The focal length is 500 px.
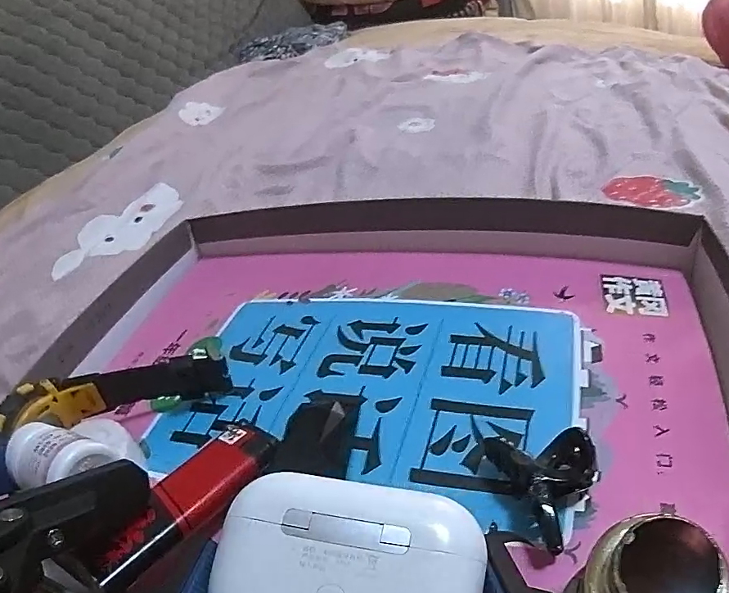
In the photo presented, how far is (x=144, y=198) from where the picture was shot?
46.0cm

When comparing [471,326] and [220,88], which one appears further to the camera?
[220,88]

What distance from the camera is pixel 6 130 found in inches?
26.57

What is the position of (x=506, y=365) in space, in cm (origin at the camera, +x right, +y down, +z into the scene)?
(5.4, 2.5, 18.7)

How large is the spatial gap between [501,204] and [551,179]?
0.108m

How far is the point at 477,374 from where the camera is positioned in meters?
0.185

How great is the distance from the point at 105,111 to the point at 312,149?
66.7 centimetres

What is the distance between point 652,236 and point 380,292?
140 mm

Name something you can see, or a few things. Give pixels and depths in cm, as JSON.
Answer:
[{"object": "white earbud case", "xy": [349, 582], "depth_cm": 8.4}]

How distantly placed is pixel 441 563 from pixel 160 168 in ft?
1.739

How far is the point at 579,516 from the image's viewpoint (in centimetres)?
12.8

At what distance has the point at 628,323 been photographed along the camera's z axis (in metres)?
0.196

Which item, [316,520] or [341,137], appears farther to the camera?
[341,137]

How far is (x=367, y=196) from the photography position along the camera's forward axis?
362 mm

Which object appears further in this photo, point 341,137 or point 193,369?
point 341,137

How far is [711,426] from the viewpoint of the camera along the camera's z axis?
142 mm

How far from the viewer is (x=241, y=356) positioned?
0.734ft

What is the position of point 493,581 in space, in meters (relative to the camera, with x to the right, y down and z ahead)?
(0.026, 0.055, 0.086)
